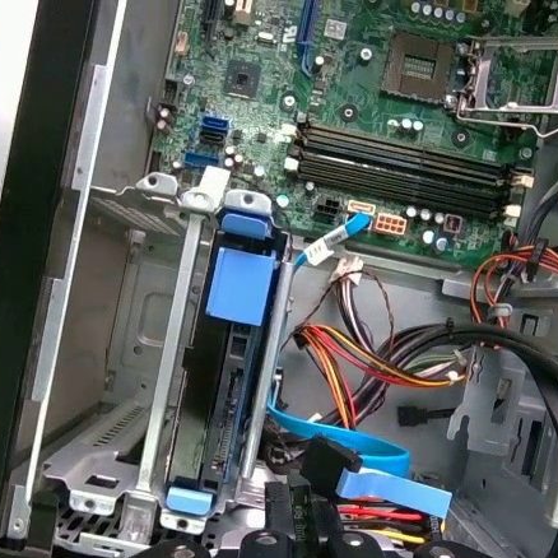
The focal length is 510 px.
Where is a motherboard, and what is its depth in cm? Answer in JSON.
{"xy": [324, 101], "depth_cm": 32.6}
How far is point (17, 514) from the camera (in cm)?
18.2
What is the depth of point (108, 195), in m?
0.195
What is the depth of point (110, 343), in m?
0.340
